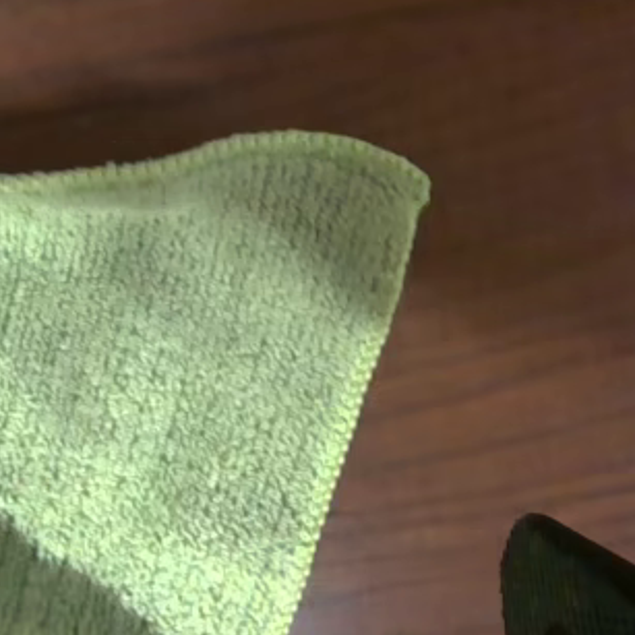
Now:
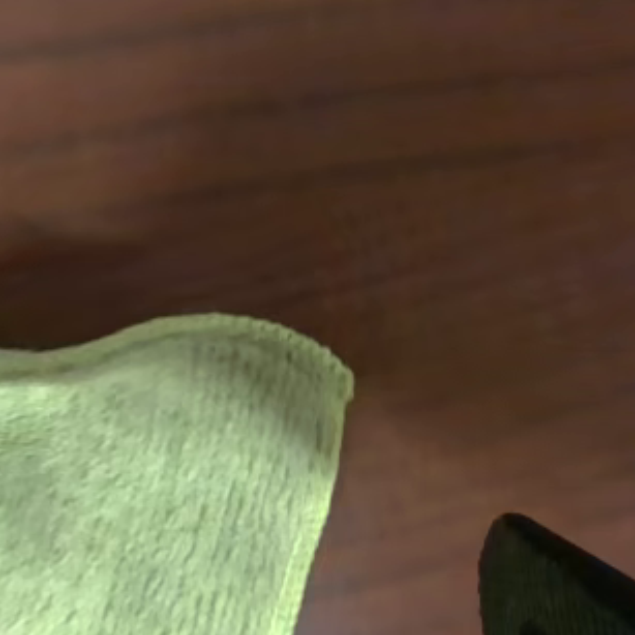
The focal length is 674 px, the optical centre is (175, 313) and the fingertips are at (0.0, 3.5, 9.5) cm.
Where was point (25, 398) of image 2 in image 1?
[94, 232]
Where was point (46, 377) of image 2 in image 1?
[116, 204]
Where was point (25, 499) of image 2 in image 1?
[91, 332]
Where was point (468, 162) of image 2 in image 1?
[533, 0]
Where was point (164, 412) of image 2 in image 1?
[231, 241]
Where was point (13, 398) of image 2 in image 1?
[82, 232]
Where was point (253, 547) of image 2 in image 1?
[311, 373]
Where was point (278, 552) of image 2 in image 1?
[335, 378]
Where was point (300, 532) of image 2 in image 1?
[358, 359]
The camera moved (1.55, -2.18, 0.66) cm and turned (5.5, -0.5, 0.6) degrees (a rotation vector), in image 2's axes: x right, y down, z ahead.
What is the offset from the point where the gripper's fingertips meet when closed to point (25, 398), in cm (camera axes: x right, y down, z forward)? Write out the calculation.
Same point in image 1: (94, 232)
Lens distortion: small
With the camera's turn undone = (94, 232) rotated by (-5.5, 0.5, -0.6) degrees = (100, 298)
Parallax in y = 298 - 398 = -100 px
Pixels from centre = 298 - 313 = -15 px
Depth = (focal length × move down - pixels from centre × move ahead) / parallax = (674 × (-2.18) - (-15) × 0.66) / (-100) = (-1469.32 - (-9.9)) / (-100) = -1459.42 / (-100) = 14.6 cm
Right of the camera = (x - centre x) × depth / focal length = (25 - 175) × 14.6 / 674 = -3.2 cm
Down from the camera = (y - centre y) × depth / focal length = (398 - 313) × 14.6 / 674 = 1.8 cm
From the fingertips = (right, down, depth) - fingertips = (-3.2, 1.8, 14.6) - (0.0, 3.5, 9.5) = (-3.2, -1.7, 5.1) cm
If I closed now, would that point be between the fingertips? no
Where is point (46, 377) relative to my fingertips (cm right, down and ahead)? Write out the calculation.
Same point in image 1: (116, 204)
Lens distortion: small
With the camera's turn undone = (116, 204) rotated by (-5.5, 0.5, -0.6) degrees = (122, 270)
Parallax in y = 270 - 377 = -107 px
Pixels from centre = 270 - 313 = -43 px
Depth = (focal length × move down - pixels from centre × move ahead) / parallax = (674 × (-2.18) - (-43) × 0.66) / (-107) = (-1469.32 - (-28.38)) / (-107) = -1440.94 / (-107) = 13.5 cm
Right of the camera = (x - centre x) × depth / focal length = (46 - 175) × 13.5 / 674 = -2.6 cm
Down from the camera = (y - centre y) × depth / focal length = (377 - 313) × 13.5 / 674 = 1.3 cm
From the fingertips = (right, down, depth) - fingertips = (-2.6, 1.3, 13.5) - (0.0, 3.5, 9.5) = (-2.6, -2.2, 4.0) cm
If I closed now, would that point be between the fingertips? no
